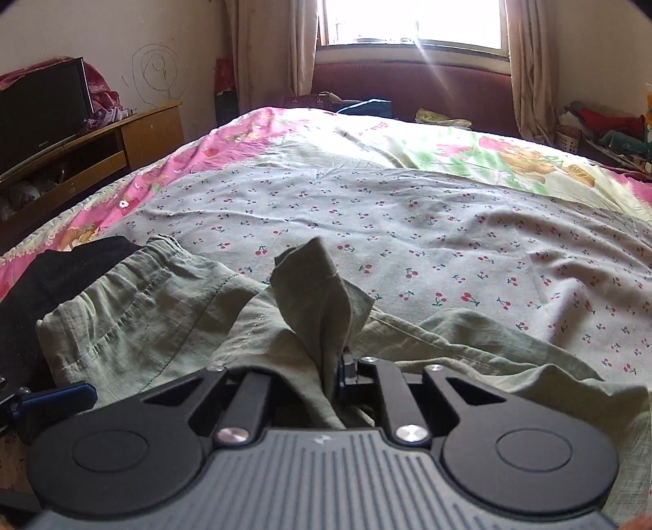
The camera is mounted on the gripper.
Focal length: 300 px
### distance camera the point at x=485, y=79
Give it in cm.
144.4 centimeters

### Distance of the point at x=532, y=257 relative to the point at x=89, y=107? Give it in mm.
1749 millimeters

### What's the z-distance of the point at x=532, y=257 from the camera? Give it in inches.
11.3 inches

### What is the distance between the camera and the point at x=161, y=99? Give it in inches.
61.4 inches

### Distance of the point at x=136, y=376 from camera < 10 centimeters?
No

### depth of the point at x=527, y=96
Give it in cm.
132.0 centimeters

